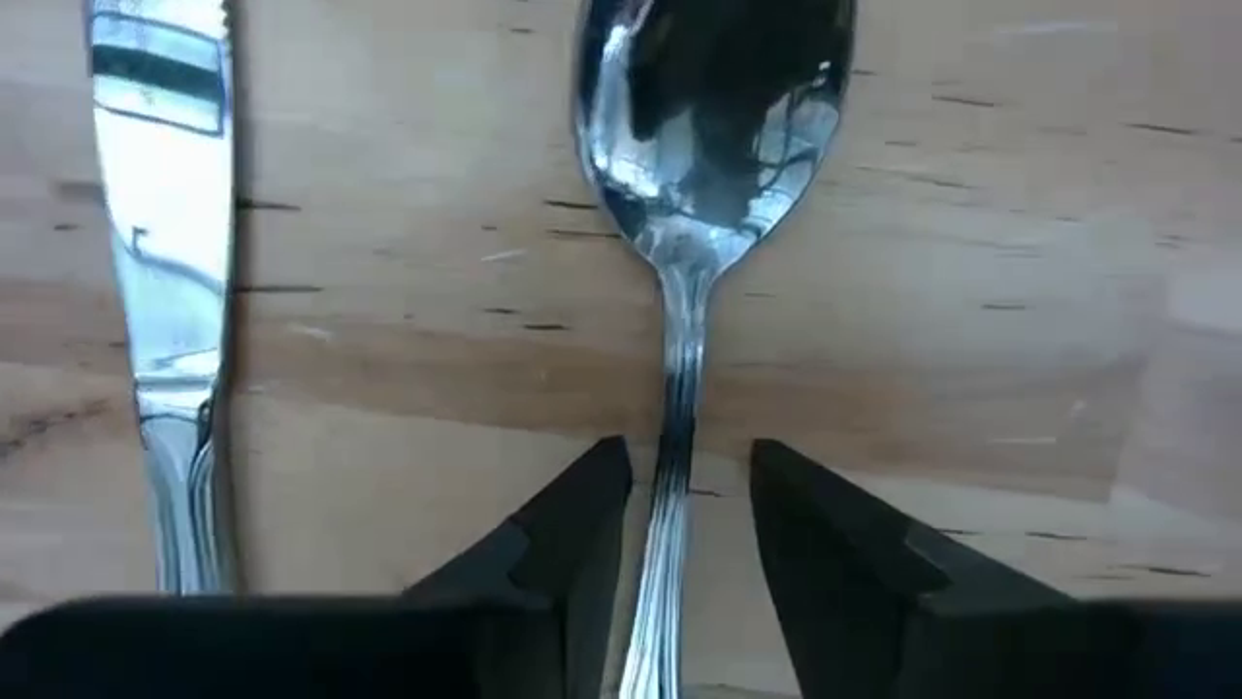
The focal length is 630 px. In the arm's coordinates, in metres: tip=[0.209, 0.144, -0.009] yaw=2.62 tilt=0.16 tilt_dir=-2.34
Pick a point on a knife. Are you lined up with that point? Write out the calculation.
Knife: at (165, 233)
Going straight down, the gripper lands at: (683, 458)
Error right in the picture ≈ -0.085 m
Error up in the picture ≈ 0.039 m
Picture right, in the arm's axes = (cos(yaw), sin(yaw)) = (cos(2.62), sin(2.62)) = (-0.867, 0.498)
Picture up, in the arm's axes = (-sin(yaw), cos(yaw)) = (-0.498, -0.867)
Move = error right × picture right + error up × picture up = -0.085 × (-0.867, 0.498) + 0.039 × (-0.498, -0.867) = (0.054, -0.076) m
New position = tip + move = (0.209, 0.144) + (0.054, -0.076) = (0.263, 0.068) m
Distance to move = √(0.054² + (-0.076)²) = 0.093 m
Lined up (within 0.02 m)? 0.093 ≥ 0.02, so no
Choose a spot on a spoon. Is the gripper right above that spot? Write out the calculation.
Spoon: at (709, 117)
Going straight down, the gripper lands at: (683, 458)
Error right in the picture ≈ 0.002 m
Error up in the picture ≈ 0.057 m
Picture right, in the arm's axes = (cos(yaw), sin(yaw)) = (cos(2.62), sin(2.62)) = (-0.867, 0.498)
Picture up, in the arm's axes = (-sin(yaw), cos(yaw)) = (-0.498, -0.867)
Move = error right × picture right + error up × picture up = 0.002 × (-0.867, 0.498) + 0.057 × (-0.498, -0.867) = (-0.030, -0.048) m
New position = tip + move = (0.209, 0.144) + (-0.030, -0.048) = (0.179, 0.096) m
Distance to move = √((-0.030)² + (-0.048)²) = 0.057 m
Lined up (within 0.02 m)? 0.057 ≥ 0.02, so no
